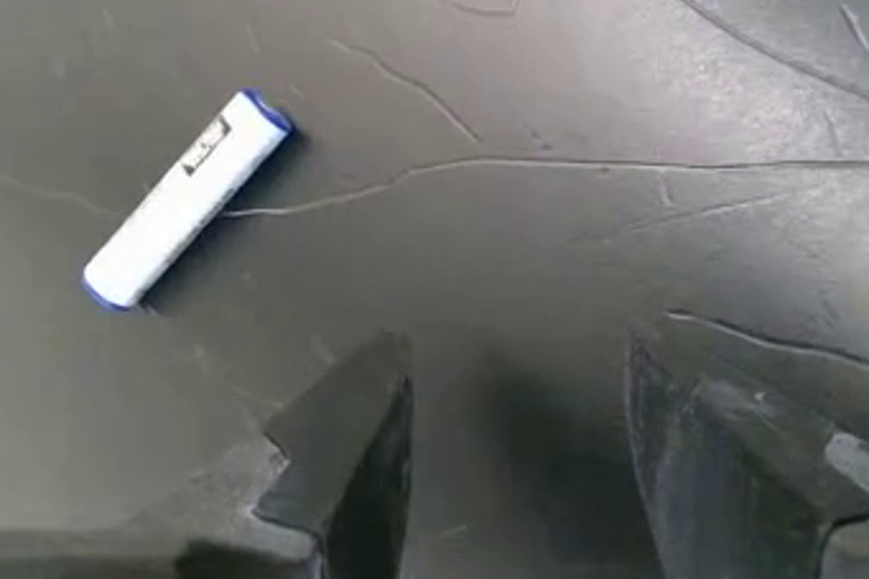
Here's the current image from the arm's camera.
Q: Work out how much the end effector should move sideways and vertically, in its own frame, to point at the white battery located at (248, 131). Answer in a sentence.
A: In gripper coordinates, pointing the fingers straight at the white battery located at (248, 131) calls for a shift of 4.0 centimetres to the left and 2.3 centimetres up.
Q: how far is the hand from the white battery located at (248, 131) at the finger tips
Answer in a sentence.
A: The distance separating the white battery located at (248, 131) from the fingertips is 5.7 centimetres.
